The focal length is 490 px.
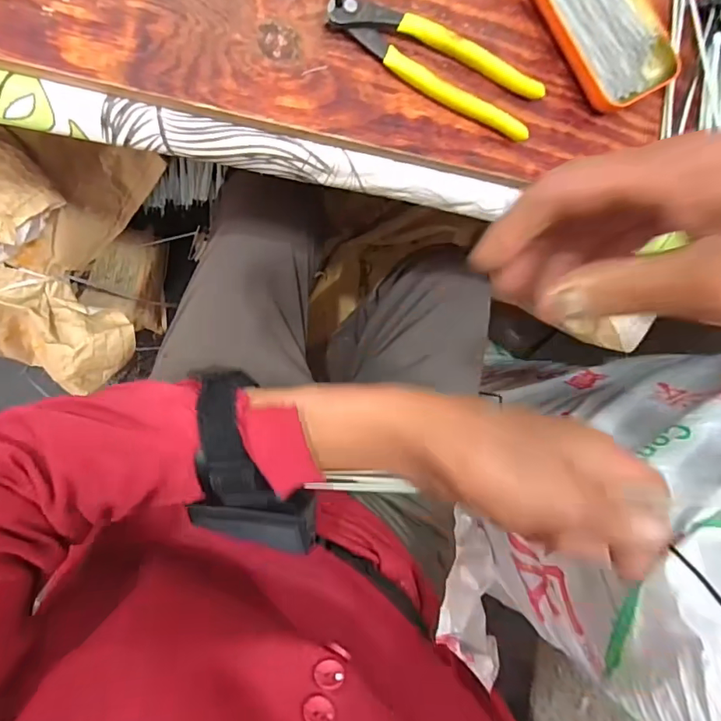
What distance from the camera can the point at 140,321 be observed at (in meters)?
0.847

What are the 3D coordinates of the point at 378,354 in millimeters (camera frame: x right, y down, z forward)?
(16, -11, 597)

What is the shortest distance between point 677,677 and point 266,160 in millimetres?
523

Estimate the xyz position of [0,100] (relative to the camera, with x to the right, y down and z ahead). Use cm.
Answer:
(-24.5, -17.8, 28.8)

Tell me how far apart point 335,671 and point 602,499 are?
139 mm

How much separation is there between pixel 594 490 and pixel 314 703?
0.489 ft

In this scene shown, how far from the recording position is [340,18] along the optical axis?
31.9 centimetres

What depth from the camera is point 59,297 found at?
0.665 metres

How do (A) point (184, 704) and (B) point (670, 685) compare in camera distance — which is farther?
(B) point (670, 685)

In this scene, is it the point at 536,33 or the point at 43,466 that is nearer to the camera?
the point at 43,466

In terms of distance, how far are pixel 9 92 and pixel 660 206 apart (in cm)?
37.7

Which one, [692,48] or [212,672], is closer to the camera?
[212,672]

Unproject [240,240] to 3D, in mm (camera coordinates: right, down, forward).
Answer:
(-132, -132, 501)

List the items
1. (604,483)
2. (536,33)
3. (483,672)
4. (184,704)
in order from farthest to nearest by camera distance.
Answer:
(483,672) → (536,33) → (604,483) → (184,704)

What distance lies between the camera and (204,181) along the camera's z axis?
0.734 meters

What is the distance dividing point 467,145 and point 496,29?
9.7 centimetres

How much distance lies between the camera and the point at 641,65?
0.395 metres

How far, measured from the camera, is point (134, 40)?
0.290 meters

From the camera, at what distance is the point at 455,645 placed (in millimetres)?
804

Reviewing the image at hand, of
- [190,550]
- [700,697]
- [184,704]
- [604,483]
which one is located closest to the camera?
[184,704]

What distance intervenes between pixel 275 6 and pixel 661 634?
589 mm

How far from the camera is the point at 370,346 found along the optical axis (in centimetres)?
61.0

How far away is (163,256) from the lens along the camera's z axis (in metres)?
0.886
